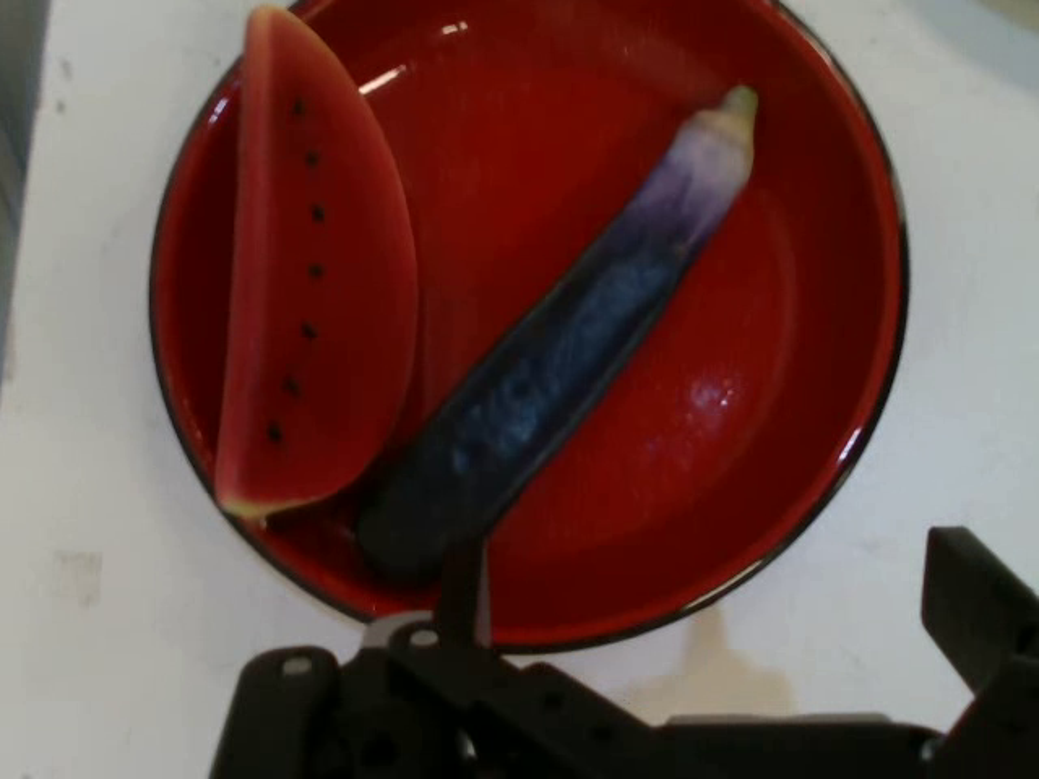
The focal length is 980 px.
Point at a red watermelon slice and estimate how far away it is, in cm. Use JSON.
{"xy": [309, 262], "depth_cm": 28.5}
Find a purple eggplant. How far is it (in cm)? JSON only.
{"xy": [552, 365], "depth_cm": 29.9}
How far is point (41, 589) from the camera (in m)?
0.346
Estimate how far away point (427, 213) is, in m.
0.352
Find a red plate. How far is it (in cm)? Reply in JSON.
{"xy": [781, 323], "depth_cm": 33.1}
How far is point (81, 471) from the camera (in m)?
0.352
